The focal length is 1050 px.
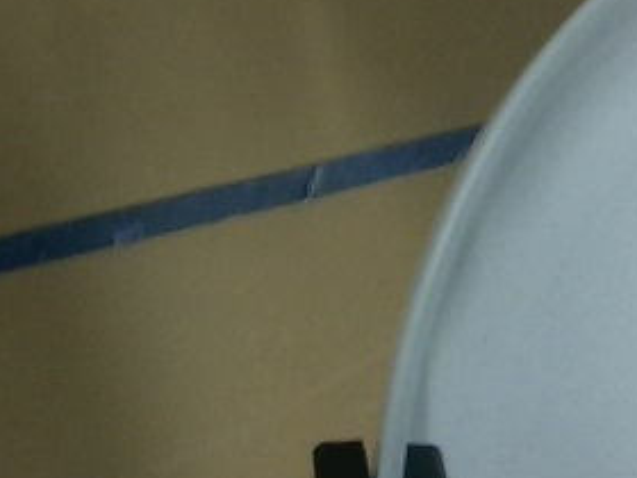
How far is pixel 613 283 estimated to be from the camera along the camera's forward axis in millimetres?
187

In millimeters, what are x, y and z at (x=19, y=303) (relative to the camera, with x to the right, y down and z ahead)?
(-78, 17, 278)

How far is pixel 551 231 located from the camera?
0.589 feet

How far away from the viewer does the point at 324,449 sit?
16.0cm

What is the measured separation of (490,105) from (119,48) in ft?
0.358

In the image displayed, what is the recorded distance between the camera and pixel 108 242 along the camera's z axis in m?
0.281

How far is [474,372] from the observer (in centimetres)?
18.1

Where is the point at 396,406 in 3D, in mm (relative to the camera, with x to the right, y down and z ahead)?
(12, 25, 165)

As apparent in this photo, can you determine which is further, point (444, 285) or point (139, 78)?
point (139, 78)

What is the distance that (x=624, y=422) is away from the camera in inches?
7.64

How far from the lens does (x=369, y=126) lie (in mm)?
295

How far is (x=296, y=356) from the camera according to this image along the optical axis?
31.1 cm

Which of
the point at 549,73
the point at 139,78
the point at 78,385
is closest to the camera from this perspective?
the point at 549,73

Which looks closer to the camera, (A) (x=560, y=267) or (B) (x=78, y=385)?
(A) (x=560, y=267)

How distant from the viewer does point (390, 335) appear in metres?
0.319

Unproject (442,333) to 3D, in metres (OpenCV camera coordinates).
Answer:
(0.021, 0.015, 0.178)

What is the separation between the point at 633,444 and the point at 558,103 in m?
0.067

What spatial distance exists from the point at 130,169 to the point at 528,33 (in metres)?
0.120

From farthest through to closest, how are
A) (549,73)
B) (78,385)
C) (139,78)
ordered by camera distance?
(78,385) → (139,78) → (549,73)

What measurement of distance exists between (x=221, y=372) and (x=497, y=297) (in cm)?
14.1

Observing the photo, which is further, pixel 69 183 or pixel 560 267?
pixel 69 183

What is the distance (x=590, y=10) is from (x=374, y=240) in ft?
0.502
